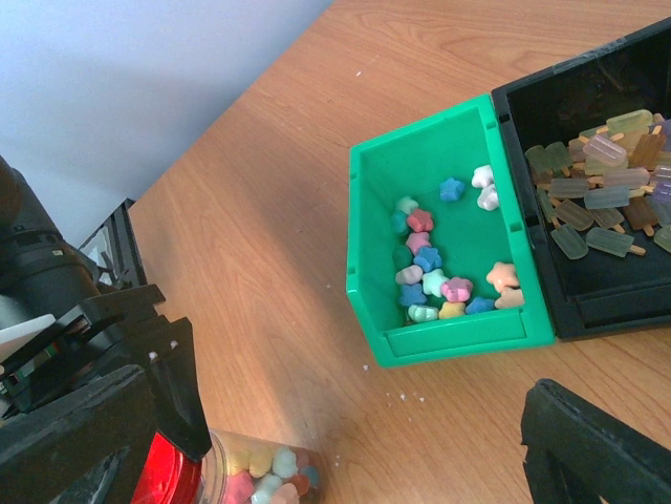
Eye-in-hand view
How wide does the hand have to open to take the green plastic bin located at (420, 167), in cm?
Approximately 11.9 centimetres
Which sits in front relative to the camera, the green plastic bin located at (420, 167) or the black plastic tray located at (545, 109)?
The black plastic tray
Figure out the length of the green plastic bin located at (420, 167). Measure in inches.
Approximately 7.2 inches
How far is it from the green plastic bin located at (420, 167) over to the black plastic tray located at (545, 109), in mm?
Approximately 105 millimetres
